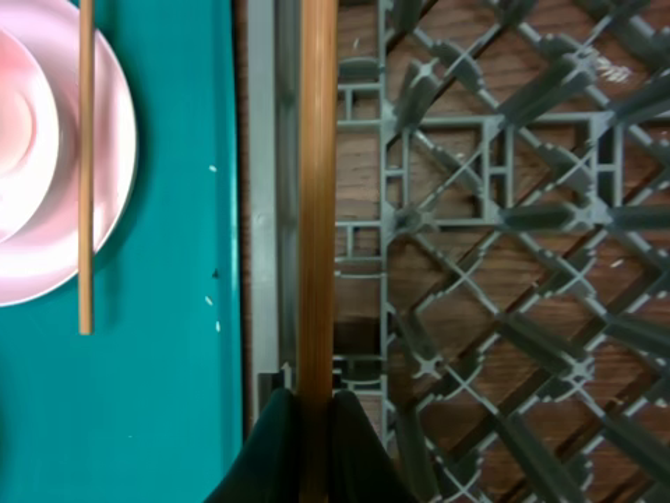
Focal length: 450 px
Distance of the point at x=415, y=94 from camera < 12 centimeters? No
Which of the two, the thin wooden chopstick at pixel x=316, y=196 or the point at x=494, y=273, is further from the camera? The point at x=494, y=273
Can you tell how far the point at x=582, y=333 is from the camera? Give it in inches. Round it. 10 inches
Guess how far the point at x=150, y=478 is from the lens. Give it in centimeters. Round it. 27 centimeters
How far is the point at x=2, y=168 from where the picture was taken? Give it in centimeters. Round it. 24 centimeters
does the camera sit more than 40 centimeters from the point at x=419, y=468 No
